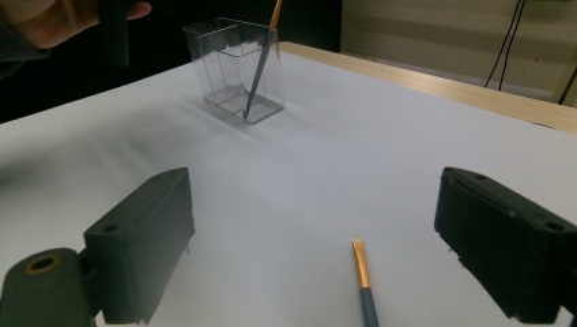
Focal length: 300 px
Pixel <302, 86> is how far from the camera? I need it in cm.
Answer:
It's roughly 43.5 centimetres from the lens.
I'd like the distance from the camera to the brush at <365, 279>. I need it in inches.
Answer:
The depth is 7.3 inches.
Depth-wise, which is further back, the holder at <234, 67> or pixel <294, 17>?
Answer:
The farther one is pixel <294, 17>.
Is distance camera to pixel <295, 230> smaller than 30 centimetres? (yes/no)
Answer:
Yes
